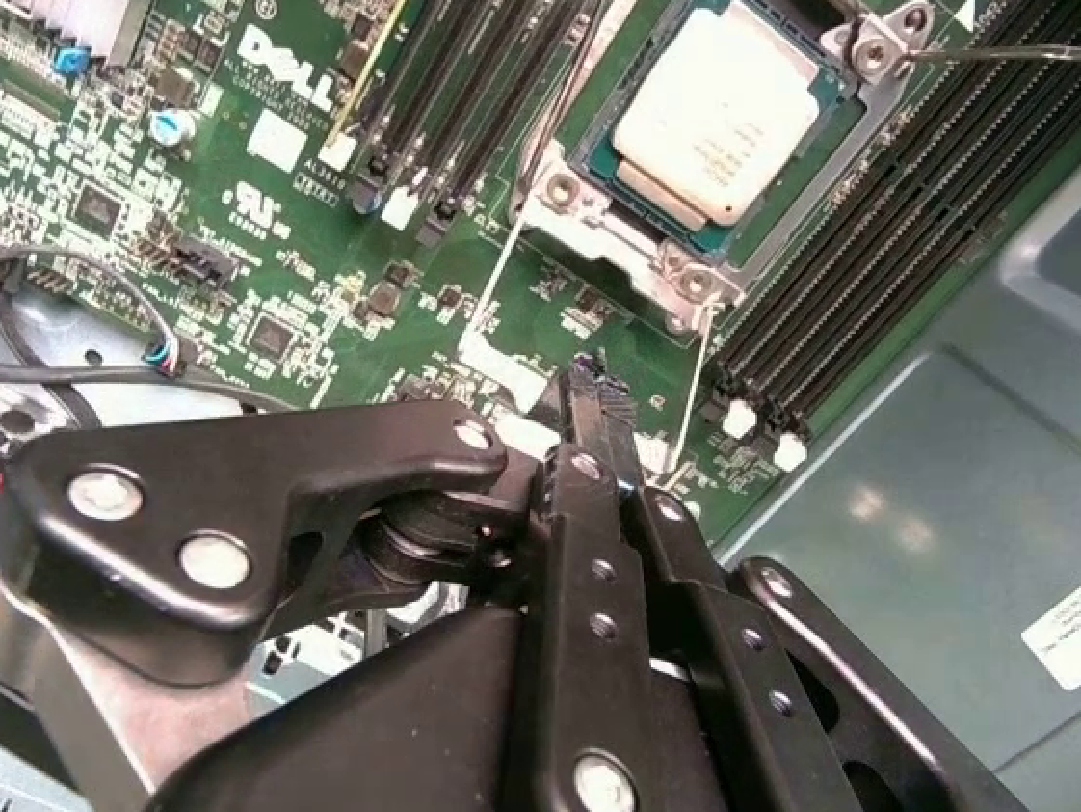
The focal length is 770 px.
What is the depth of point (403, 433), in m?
0.106
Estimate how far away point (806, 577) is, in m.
0.222
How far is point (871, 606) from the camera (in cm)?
19.5
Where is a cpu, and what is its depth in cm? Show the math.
Location: (731, 107)
Opposite edges: (652, 70), (784, 164)
Apparent size = √((784 - 652)² + (164 - 70)²) = 162 px
True size ≈ 4.2 cm
Distance = focal length × true size / apparent size = 770 × 4.2 / 162 = 20.0 cm
